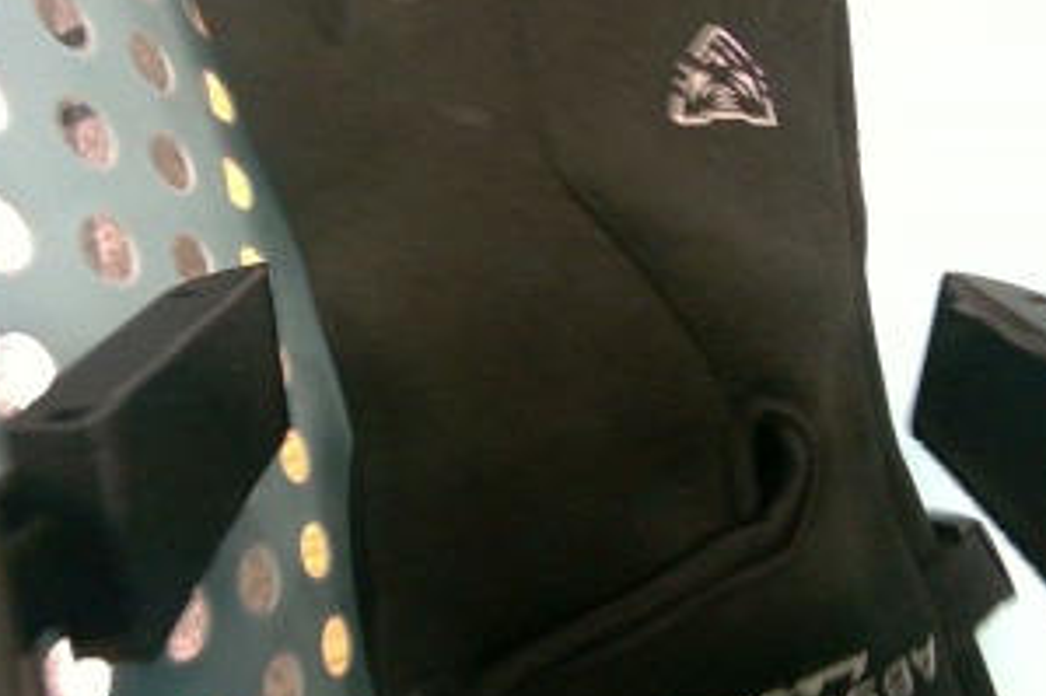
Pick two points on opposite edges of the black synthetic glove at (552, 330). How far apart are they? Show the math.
Real span ≈ 7.2 cm
Opposite edges: (340, 376), (863, 263)
Apparent span = √((863 − 340)² + (376 − 263)²) = 535 px
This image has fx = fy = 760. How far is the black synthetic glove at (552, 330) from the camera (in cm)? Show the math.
Depth = focal length × real span ÷ apparent span = 760 × 7.2 ÷ 535 = 10.2 cm
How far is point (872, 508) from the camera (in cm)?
9.6
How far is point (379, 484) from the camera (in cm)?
9.9
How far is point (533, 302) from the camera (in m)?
0.092
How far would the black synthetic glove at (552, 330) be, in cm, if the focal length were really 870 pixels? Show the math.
Depth = focal length × real span ÷ apparent span = 870 × 7.2 ÷ 535 = 11.7 cm
